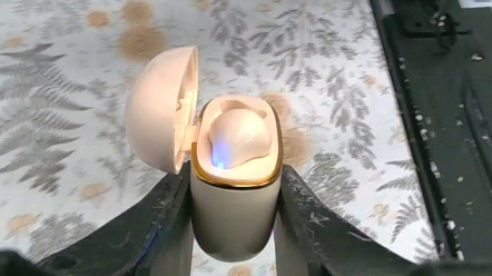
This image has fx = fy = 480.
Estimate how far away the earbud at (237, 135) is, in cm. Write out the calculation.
True size ≈ 1.4 cm
Endpoints: (212, 145), (266, 125)
Size in the image = √((266 - 212)² + (145 - 125)²) = 58 px
Depth = focal length · true size / size in the image = 480 · 1.4 / 58 = 11.6 cm
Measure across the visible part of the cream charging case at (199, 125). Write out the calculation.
True size ≈ 5.1 cm
Endpoints: (153, 59), (271, 228)
Size in the image = √((271 - 153)² + (228 - 59)²) = 206 px
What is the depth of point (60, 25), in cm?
46.9
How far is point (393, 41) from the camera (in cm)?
47.8
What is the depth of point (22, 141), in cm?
40.2
